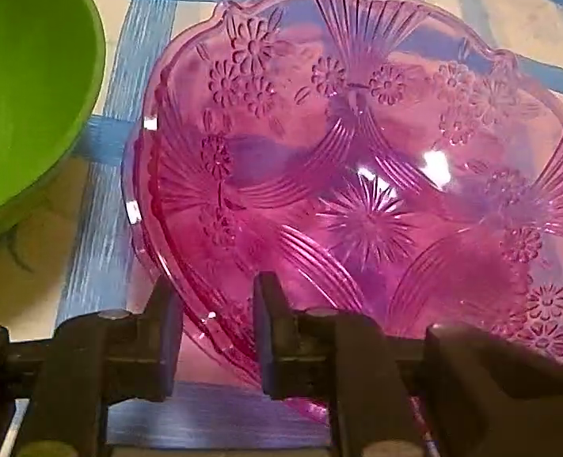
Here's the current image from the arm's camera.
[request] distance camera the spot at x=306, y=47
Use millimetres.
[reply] 226 millimeters
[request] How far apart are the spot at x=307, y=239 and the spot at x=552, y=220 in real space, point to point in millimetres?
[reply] 101 millimeters
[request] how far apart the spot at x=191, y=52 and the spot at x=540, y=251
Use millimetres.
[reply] 156 millimeters
